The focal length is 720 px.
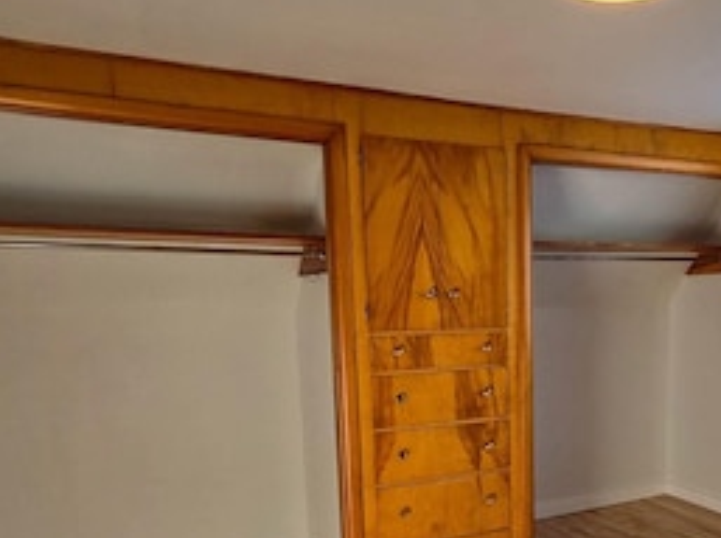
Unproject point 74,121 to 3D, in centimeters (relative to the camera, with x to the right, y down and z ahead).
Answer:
(-91, -46, 296)

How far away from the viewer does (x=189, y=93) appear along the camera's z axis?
282cm

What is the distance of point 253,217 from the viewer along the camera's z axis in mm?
3521

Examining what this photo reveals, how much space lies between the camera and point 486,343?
3.06 metres

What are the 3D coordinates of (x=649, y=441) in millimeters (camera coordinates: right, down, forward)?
(1904, 1129, 4344)

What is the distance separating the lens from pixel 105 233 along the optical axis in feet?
10.2

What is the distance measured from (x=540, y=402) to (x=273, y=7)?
272 centimetres

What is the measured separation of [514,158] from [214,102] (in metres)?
1.15

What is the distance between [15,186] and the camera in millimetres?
3254

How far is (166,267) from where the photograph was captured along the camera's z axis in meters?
3.46

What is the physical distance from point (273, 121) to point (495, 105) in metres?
0.88

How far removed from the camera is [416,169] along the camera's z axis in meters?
3.00

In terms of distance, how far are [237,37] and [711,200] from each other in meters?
2.75

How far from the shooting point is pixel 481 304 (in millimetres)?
3054

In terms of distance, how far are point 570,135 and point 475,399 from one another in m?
1.23

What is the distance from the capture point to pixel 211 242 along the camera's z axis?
3201 millimetres

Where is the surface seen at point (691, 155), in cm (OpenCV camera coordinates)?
(162, -56, 336)

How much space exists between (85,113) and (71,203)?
2.34 feet
